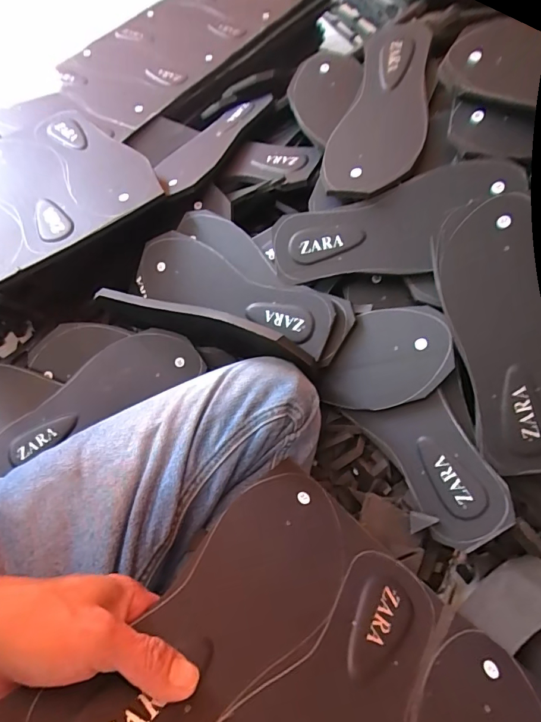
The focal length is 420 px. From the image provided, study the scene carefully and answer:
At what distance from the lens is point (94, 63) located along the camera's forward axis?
0.700 meters

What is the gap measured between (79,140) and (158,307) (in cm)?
31.4

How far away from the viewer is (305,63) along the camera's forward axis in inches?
20.33

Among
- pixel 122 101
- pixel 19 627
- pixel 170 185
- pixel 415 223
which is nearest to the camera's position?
pixel 19 627

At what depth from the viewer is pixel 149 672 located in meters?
0.213

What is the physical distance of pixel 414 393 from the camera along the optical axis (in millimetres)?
413

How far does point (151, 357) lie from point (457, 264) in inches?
13.21

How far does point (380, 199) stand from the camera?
433mm

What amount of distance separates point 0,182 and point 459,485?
655 millimetres

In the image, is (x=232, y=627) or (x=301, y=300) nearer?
(x=232, y=627)

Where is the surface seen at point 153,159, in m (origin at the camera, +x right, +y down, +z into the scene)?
(-0.163, -0.280, 0.586)

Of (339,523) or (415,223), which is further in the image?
(415,223)

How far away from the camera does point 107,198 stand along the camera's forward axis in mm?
498

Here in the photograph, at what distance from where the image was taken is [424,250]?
41.5 centimetres

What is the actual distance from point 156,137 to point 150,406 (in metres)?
0.413

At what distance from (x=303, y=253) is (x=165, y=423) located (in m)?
0.228

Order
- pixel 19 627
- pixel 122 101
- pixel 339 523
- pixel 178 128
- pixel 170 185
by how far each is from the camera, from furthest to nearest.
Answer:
pixel 122 101, pixel 178 128, pixel 170 185, pixel 339 523, pixel 19 627

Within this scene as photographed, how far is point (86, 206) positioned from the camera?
1.636 feet

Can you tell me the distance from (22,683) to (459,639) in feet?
0.937

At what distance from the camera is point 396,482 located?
43.0 cm

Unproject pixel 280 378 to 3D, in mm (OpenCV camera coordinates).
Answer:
(9, 16, 387)

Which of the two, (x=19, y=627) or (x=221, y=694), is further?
(x=221, y=694)

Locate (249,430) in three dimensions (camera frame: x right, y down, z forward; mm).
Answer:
(-18, 59, 363)
